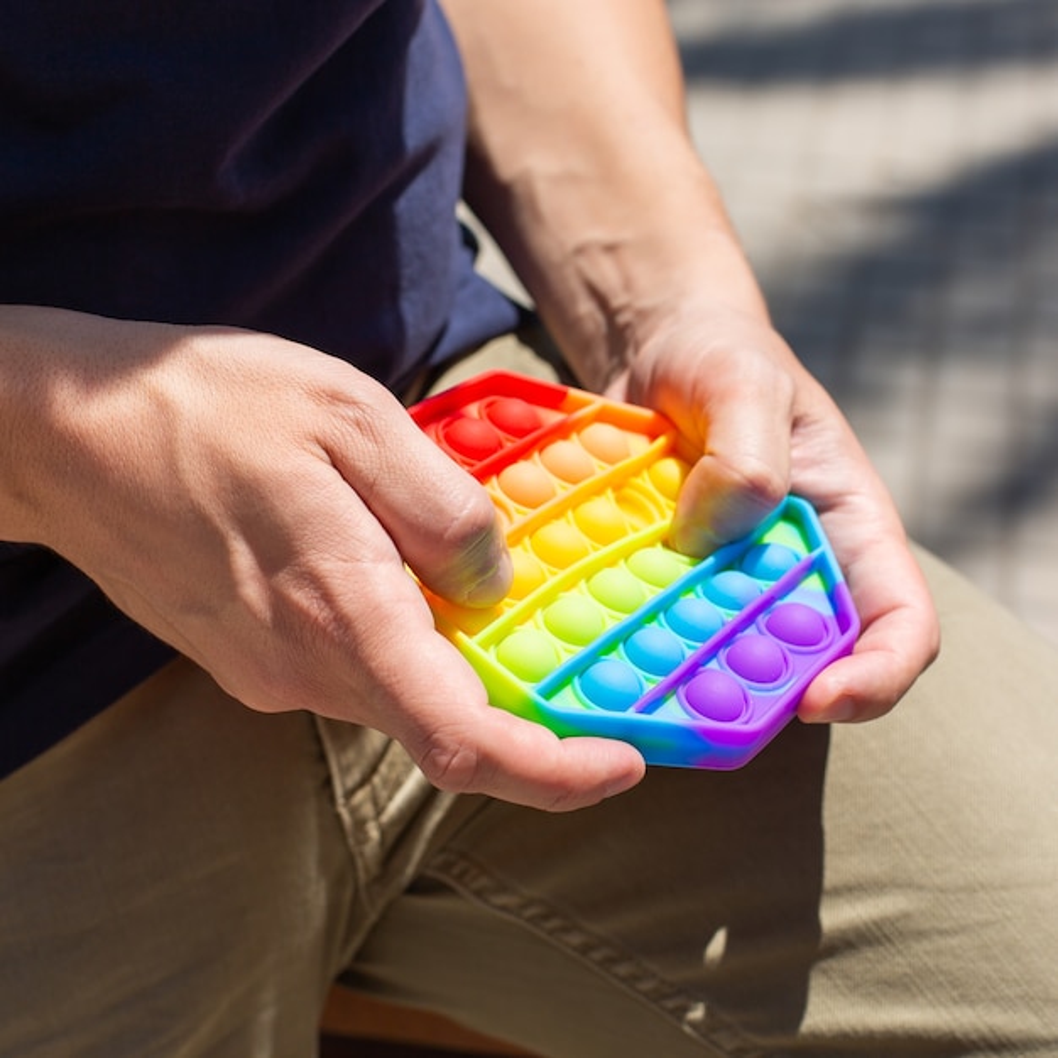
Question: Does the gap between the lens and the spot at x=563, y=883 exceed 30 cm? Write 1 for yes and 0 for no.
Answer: 1

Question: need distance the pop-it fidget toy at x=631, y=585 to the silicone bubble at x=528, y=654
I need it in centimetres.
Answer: 4.7 cm.

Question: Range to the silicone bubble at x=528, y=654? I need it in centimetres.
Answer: 52.4 cm.

